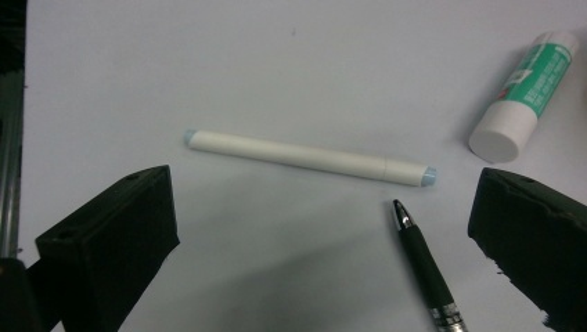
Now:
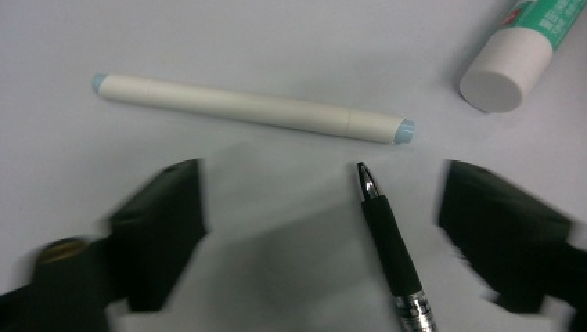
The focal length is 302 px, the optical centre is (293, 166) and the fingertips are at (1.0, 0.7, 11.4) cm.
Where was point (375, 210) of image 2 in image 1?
[410, 235]
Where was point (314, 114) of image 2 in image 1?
[359, 162]
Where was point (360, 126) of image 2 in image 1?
[394, 172]
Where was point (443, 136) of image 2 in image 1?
[459, 181]
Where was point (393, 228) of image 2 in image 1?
[426, 252]
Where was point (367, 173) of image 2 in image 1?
[402, 208]
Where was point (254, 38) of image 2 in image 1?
[306, 104]
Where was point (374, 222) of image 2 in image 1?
[410, 246]
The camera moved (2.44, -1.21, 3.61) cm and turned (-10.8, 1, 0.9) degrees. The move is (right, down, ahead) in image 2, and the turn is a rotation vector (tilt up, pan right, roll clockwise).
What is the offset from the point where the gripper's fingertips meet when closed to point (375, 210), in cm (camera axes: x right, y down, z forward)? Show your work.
In image 1: (410, 235)
Lens distortion: small
With the camera's turn undone = (410, 235) rotated by (10.8, -1, -0.9) degrees = (402, 175)
Parallax in y = 175 - 210 = -35 px
Pixels from centre = 175 - 166 = 9 px
Depth = (focal length * move down - pixels from centre * move ahead) / parallax = (302 * (-1.21) - 9 * 3.61) / (-35) = (-365.42 - 32.49) / (-35) = -397.91 / (-35) = 11.4 cm
Right of the camera = (x - centre x) * depth / focal length = (375 - 293) * 11.4 / 302 = 3.1 cm
Down from the camera = (y - centre y) * depth / focal length = (210 - 166) * 11.4 / 302 = 1.7 cm
Offset = (right, down, depth) - fingertips = (3.1, 1.7, 11.4) - (1.0, 0.7, 11.4) = (2.1, 1.0, 0.0) cm
Between the fingers? maybe
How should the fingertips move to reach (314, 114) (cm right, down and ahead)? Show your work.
In image 1: (359, 162)
Lens distortion: small
With the camera's turn undone = (359, 162) rotated by (10.8, -1, -0.9) degrees = (354, 103)
Parallax in x = 354 - 314 = 40 px
Pixels from centre = 354 - 293 = 61 px
Depth = (focal length * move right - pixels from centre * move ahead) / parallax = (302 * 2.44 - 61 * 3.61) / 40 = (736.88 - 220.21) / 40 = 516.67 / 40 = 12.9 cm
Right of the camera = (x - centre x) * depth / focal length = (314 - 293) * 12.9 / 302 = 0.9 cm
Down from the camera = (y - centre y) * depth / focal length = (114 - 166) * 12.9 / 302 = -2.2 cm
Offset = (right, down, depth) - fingertips = (0.9, -2.2, 12.9) - (1.0, 0.7, 11.4) = (-0.1, -2.9, 1.5) cm
Between the fingers? no
